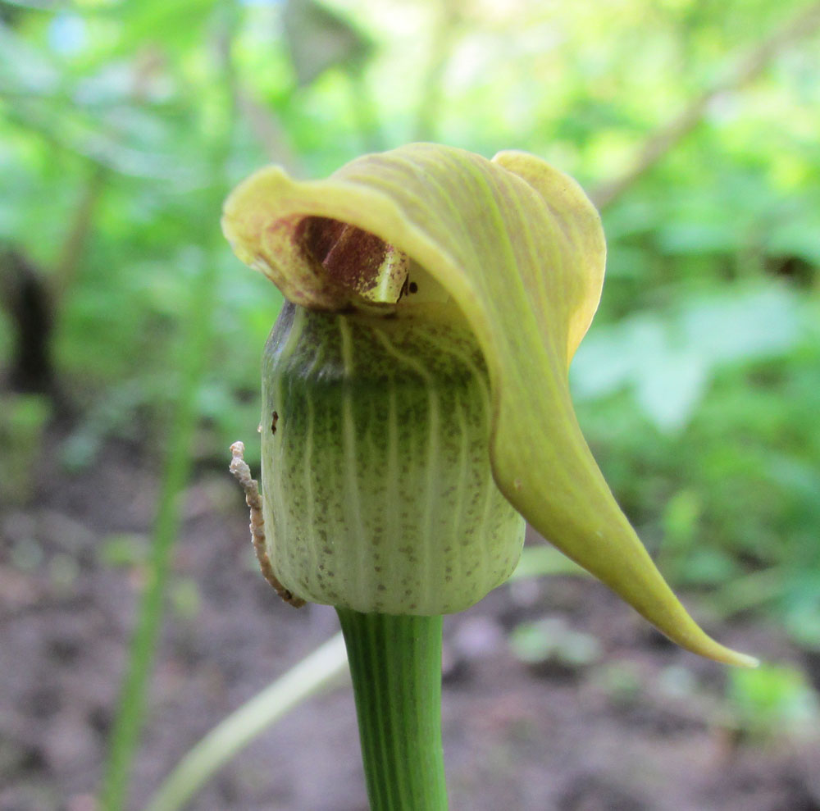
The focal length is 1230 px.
From where the picture was taken, the curved spathe tip at (510, 312) is about 7.0 cm away.
In the real world, the longest dimension of the curved spathe tip at (510, 312) is about 3.6 cm.
From the image, the width of the curved spathe tip at (510, 312) is estimated at 1.7 cm.
